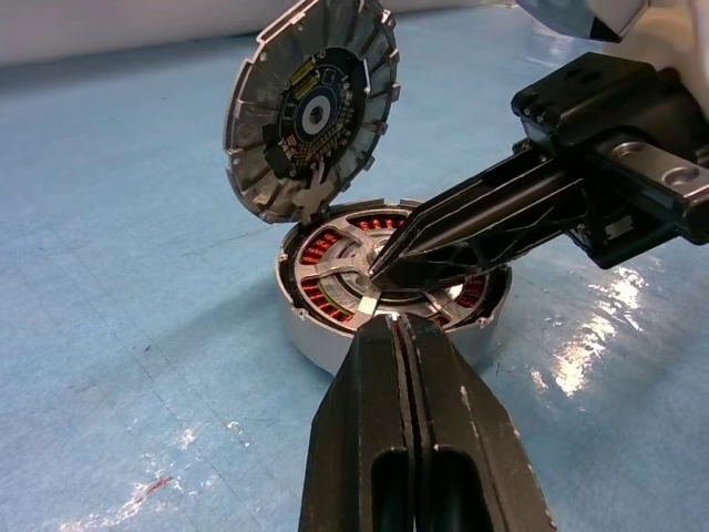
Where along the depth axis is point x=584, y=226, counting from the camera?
~13.5cm

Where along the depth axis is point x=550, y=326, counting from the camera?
~19.5cm

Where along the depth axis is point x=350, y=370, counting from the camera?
~7.9cm

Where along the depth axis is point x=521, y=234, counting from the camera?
~13.7cm

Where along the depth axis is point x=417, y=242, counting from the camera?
~15.0cm

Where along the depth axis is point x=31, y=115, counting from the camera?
~31.9cm

